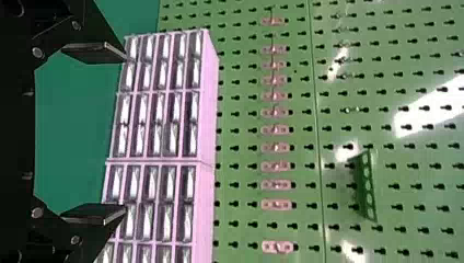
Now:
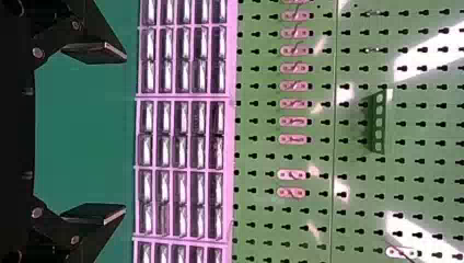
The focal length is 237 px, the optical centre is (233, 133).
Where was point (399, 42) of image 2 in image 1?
[380, 102]
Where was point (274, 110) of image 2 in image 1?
[255, 173]
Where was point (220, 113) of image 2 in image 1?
[190, 179]
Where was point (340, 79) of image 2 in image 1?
[323, 139]
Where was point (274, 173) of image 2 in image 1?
[257, 245]
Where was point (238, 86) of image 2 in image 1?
[217, 148]
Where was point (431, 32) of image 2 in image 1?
[409, 92]
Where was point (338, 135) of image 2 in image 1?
[326, 200]
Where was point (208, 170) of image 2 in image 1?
[175, 243]
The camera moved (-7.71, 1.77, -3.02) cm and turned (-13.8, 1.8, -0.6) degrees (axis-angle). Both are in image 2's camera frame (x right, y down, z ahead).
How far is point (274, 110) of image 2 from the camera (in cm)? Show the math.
Same point in image 1: (255, 173)
Lens distortion: small
Corrected for the turn = (255, 173) rotated by (13.8, -1.8, 0.6) degrees = (247, 116)
Disparity in x = 247 - 274 = -27 px
Pixels from centre = 247 - 233 = 14 px
Depth = (focal length * move right - pixels from centre * move ahead) / disparity = (237 * (-7.71) - 14 * (-3.02)) / (-27) = (-1827.27 - (-42.28)) / (-27) = -1784.99 / (-27) = 66.1 cm
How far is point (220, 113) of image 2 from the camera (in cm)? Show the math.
Same point in image 1: (190, 179)
Lens distortion: small
Corrected for the turn = (190, 179) rotated by (13.8, -1.8, 0.6) degrees = (183, 121)
Disparity in x = 183 - 220 = -37 px
Pixels from centre = 183 - 233 = -50 px
Depth = (focal length * move right - pixels from centre * move ahead) / disparity = (237 * (-7.71) - (-50) * (-3.02)) / (-37) = (-1827.27 - 151) / (-37) = -1978.27 / (-37) = 53.5 cm
